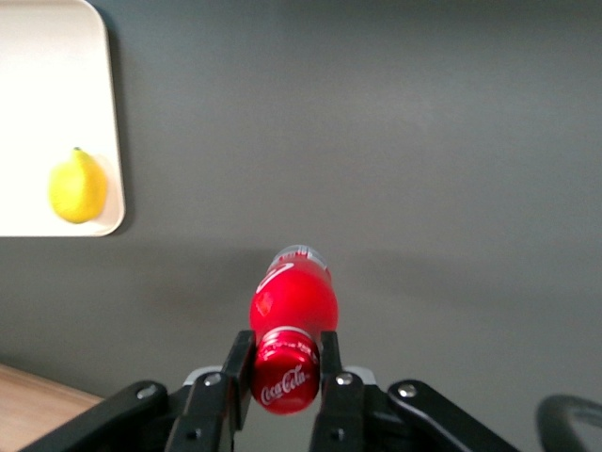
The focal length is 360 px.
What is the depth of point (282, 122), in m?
0.413
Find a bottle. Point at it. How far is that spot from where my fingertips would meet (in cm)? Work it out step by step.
Where the fingertips would meet: pixel (282, 351), depth ≈ 15.5 cm
Bottle: pixel (293, 303), depth ≈ 17.5 cm
Ahead = object depth − fingertip depth = 17.5 − 15.5 = 2.0 cm
Right of the fingertips ≈ 0.4 cm
Down from the fingertips ≈ -1.6 cm
Distance = √(ahead² + right² + down²) = √(2.0² + 0.4² + (-1.6)²) = 2.6 cm
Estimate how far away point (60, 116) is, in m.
0.411
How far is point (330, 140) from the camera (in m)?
0.417
